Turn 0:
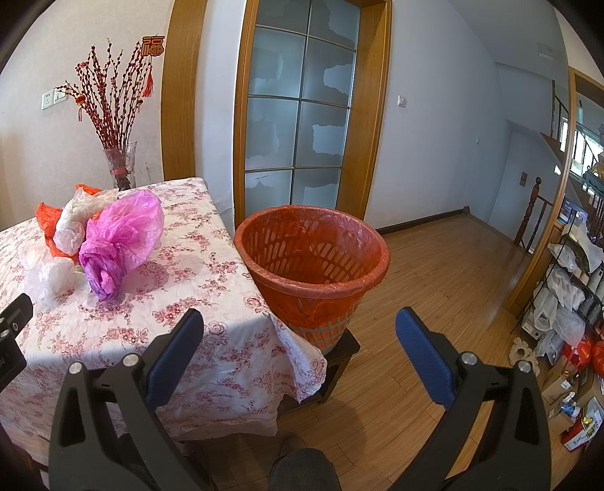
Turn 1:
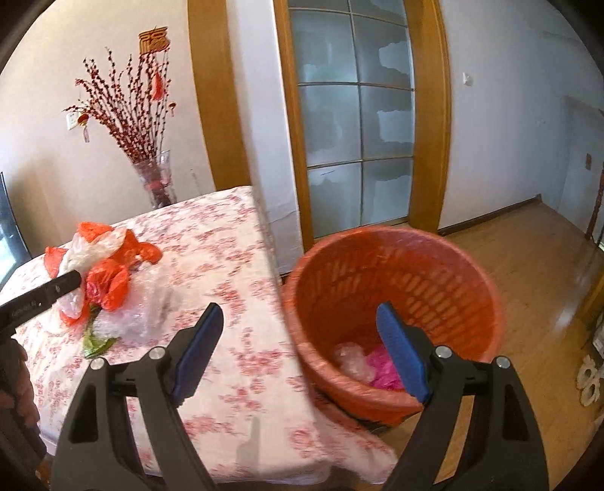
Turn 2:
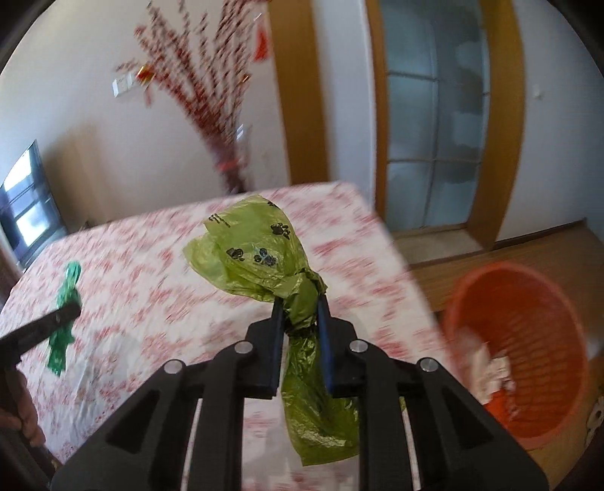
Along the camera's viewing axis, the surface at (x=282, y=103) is 28.4 inches out.
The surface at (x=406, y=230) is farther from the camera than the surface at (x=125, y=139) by 31.3 inches.
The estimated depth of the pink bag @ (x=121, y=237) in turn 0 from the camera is 9.0 inches.
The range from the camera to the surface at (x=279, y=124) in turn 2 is 30.6 inches.
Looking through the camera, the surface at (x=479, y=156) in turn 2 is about 45.7 inches away.
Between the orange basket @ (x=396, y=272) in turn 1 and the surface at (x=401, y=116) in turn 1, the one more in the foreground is the orange basket @ (x=396, y=272) in turn 1.
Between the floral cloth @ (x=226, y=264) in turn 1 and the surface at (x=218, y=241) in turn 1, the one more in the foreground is the floral cloth @ (x=226, y=264) in turn 1.
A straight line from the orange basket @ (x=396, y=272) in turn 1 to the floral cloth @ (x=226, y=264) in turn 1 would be 11.3 inches long.
